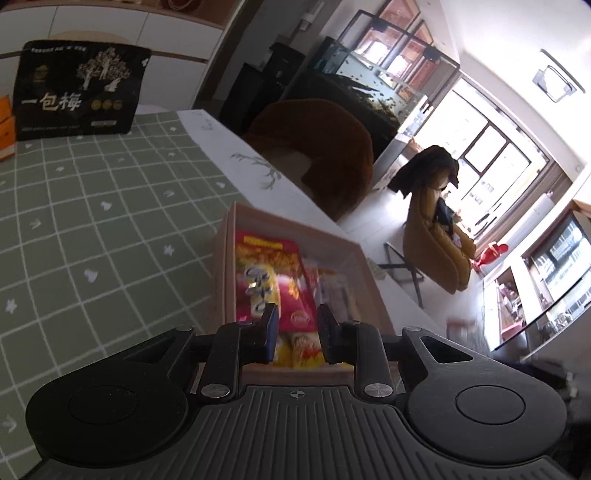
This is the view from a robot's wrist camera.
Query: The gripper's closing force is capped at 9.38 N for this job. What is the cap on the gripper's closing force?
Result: 9.38 N
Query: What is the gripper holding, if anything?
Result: Nothing that can be seen
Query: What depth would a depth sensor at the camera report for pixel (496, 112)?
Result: 127.7 inches.
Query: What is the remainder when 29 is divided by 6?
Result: The remainder is 5, because 6 times 4 is 24 and 29 minus 24 is 5.
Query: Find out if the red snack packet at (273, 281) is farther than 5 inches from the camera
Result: yes
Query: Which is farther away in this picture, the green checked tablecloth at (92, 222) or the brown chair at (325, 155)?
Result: The farther one is the brown chair.
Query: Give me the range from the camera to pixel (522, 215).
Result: I'd estimate 129.6 inches.
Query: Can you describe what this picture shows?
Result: A tilted view of a bright home interior shows a black two-fingered gripper over a table with a green checked cloth, a pinkish box of packets and a black bag, with chairs and a large window behind.
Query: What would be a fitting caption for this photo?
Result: A black gripper reaches toward a box of snacks on a dining table.
